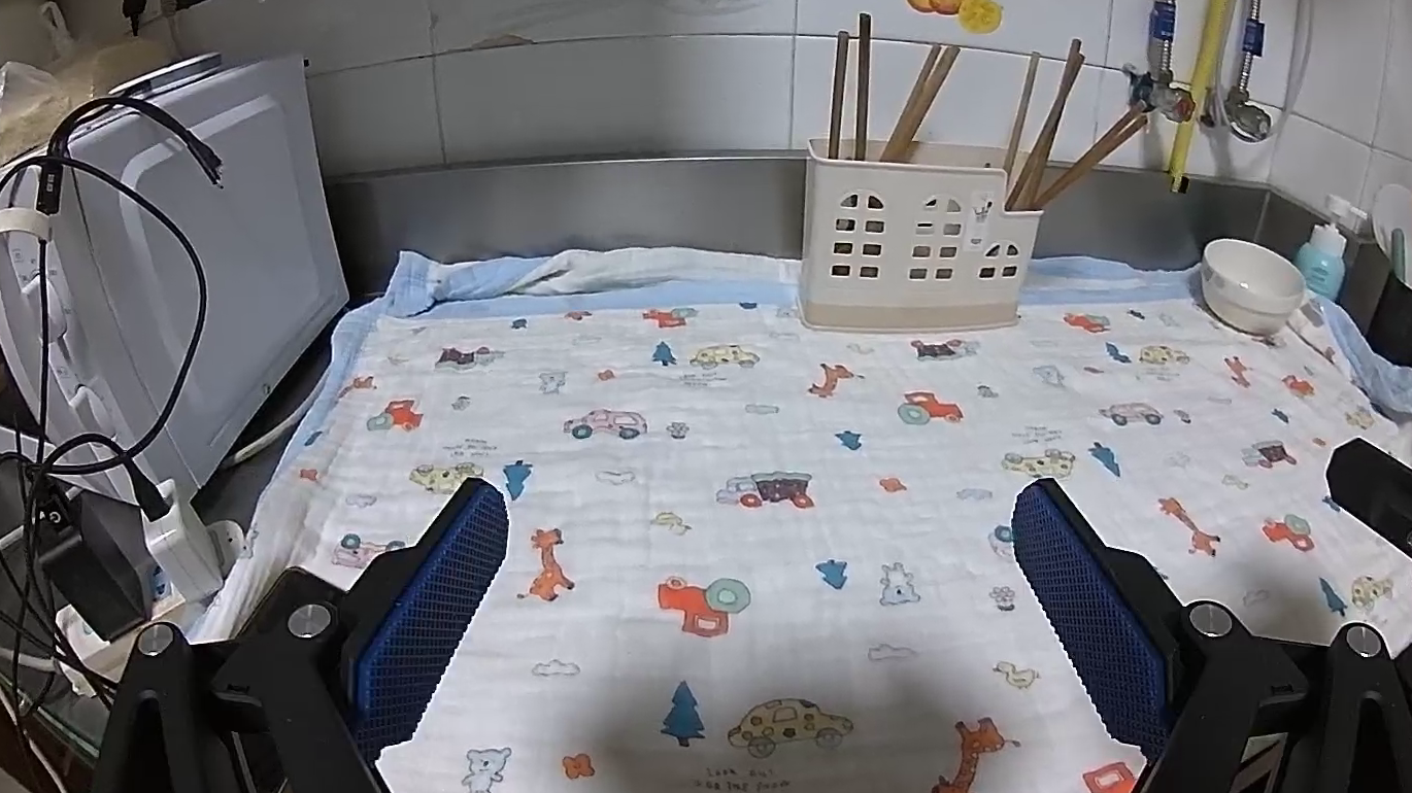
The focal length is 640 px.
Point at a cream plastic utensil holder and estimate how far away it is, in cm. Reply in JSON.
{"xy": [916, 246], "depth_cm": 48.0}
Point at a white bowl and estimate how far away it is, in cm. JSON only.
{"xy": [1237, 287], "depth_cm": 49.8}
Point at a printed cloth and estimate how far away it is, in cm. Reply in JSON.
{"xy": [762, 631], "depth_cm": 27.1}
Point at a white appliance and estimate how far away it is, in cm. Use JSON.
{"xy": [264, 255], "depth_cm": 37.6}
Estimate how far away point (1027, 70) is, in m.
0.560
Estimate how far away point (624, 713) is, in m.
0.228
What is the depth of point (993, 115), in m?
0.581
